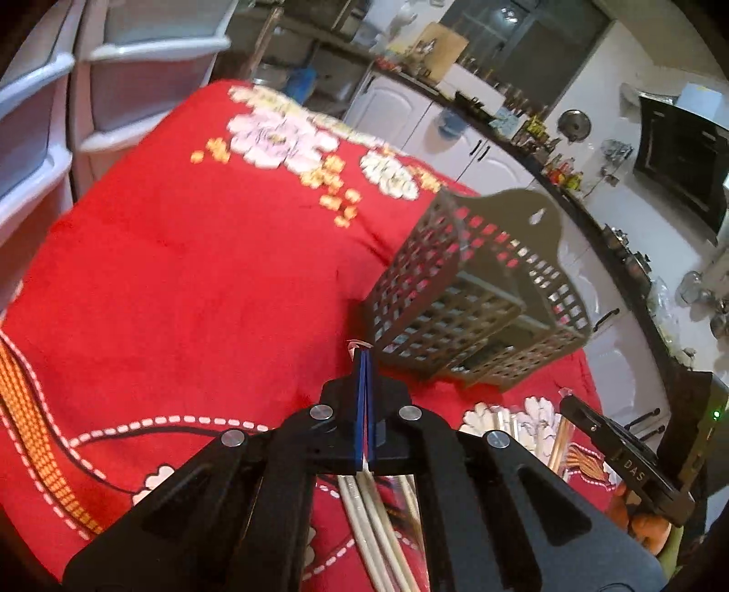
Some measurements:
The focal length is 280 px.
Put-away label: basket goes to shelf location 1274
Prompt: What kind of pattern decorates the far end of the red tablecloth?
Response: Flowers

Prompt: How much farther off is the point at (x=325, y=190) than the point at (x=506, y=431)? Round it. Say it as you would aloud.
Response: nine centimetres

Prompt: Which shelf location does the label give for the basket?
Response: The label gives shelf location 1274.

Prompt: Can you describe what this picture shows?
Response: A black gripper reaches over a table with a red floral cloth, where a perforated basket and some thin sticks lie, with a kitchen counter and white cabinets in the background.

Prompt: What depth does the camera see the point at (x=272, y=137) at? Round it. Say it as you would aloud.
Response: thirty-three centimetres

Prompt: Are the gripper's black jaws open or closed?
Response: Closed or nearly closed

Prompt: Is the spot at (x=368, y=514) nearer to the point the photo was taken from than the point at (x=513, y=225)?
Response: yes

